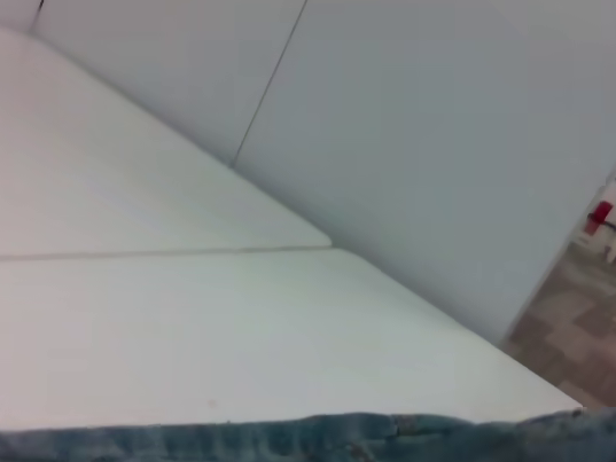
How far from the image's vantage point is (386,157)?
773 mm

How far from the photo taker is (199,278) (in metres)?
0.508

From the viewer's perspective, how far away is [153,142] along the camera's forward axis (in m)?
0.798

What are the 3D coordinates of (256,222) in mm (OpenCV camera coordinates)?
(-52, -8, 699)

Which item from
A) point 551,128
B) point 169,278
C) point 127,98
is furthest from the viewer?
point 127,98

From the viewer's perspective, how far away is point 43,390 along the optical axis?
1.025 ft

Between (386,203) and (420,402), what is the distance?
0.325 metres

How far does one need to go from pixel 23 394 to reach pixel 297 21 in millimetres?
614

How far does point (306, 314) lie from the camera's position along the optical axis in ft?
1.775

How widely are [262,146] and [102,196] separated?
31.5cm

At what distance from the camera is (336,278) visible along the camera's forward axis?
2.165 ft

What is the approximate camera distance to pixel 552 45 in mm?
687

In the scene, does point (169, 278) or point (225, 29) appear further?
point (225, 29)

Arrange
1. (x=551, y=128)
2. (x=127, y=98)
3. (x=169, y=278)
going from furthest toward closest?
(x=127, y=98) > (x=551, y=128) > (x=169, y=278)

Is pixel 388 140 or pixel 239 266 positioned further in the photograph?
pixel 388 140

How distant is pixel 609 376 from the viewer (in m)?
3.333

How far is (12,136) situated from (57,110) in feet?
0.484

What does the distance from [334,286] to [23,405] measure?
37.0 centimetres

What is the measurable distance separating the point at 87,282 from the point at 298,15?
50.0cm

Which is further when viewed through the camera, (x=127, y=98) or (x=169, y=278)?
(x=127, y=98)

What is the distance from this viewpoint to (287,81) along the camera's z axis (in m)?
0.829

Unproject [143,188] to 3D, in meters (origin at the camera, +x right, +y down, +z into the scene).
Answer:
(-0.148, -0.038, 0.632)

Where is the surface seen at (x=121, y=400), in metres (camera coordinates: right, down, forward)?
(-0.089, 0.081, 0.332)
